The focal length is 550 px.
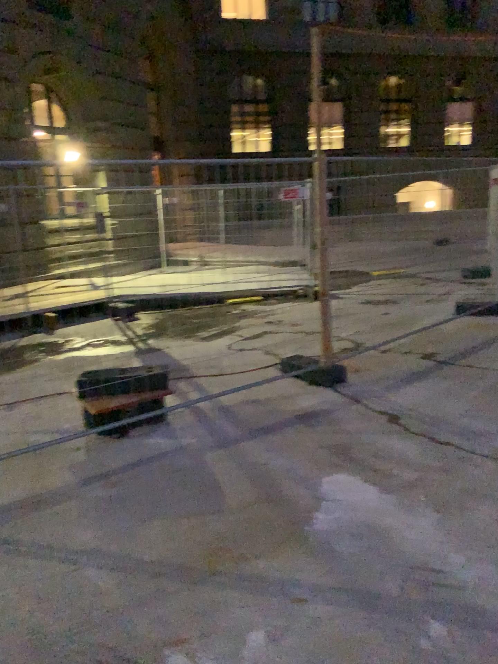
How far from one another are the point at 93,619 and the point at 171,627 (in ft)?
1.08

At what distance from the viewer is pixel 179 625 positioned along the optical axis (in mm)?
2166

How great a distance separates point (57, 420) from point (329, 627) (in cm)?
286

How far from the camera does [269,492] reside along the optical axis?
3.13 meters

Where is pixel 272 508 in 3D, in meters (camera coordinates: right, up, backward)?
(0.13, -0.99, -2.98)

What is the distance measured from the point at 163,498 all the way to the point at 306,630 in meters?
1.27

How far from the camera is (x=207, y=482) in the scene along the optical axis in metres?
3.29

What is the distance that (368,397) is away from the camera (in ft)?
14.9

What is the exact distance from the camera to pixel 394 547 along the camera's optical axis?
2.57m

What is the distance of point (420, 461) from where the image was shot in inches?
133

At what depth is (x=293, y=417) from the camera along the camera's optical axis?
4.20m

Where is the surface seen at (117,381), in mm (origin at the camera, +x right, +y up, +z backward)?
(-1008, -435, -4234)

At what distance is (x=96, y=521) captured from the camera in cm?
294

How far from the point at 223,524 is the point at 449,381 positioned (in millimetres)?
2734

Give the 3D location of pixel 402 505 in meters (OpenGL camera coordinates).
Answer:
(0.82, -0.96, -2.92)

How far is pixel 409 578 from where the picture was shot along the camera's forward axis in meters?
2.35

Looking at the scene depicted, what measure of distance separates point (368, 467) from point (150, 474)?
4.41 feet
